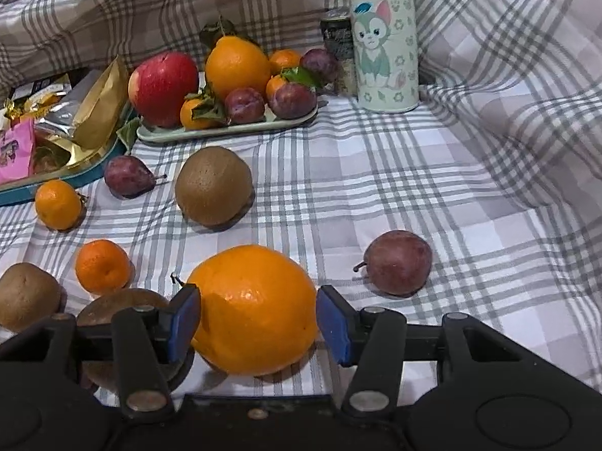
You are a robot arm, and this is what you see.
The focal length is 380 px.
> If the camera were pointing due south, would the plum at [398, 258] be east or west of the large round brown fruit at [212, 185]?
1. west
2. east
1
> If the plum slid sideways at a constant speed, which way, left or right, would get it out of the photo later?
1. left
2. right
1
